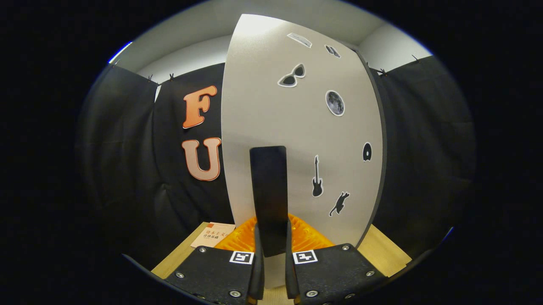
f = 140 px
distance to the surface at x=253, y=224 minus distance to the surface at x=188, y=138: -53.6 centimetres.
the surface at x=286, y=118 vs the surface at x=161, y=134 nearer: The surface at x=286, y=118.
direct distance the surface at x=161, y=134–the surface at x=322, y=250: 97.7 centimetres.
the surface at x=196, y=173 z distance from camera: 67.3 centimetres.
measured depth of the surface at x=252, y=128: 13.4 centimetres.
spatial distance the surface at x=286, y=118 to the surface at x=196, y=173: 70.2 centimetres.
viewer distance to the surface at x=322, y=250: 6.7 centimetres.
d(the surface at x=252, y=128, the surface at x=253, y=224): 11.1 centimetres.
